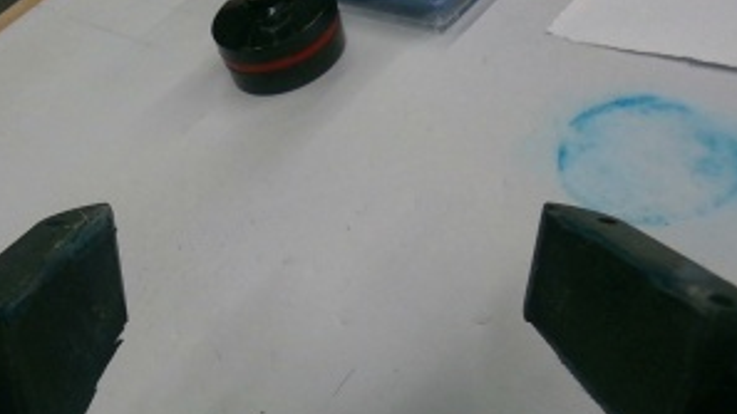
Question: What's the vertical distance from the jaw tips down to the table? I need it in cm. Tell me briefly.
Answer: The tips are 4.7 centimetres up.

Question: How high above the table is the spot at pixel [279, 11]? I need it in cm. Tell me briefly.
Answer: Its height is 2.6 centimetres.

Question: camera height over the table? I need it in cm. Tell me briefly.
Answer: It's 12.9 centimetres up.

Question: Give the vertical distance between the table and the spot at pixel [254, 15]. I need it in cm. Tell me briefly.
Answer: Its height is 2.6 centimetres.

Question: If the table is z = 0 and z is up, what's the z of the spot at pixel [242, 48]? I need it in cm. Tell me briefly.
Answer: It's 2.2 centimetres up.

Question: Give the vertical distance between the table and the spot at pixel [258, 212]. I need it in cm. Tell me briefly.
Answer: Its height is 0.0 centimetres.

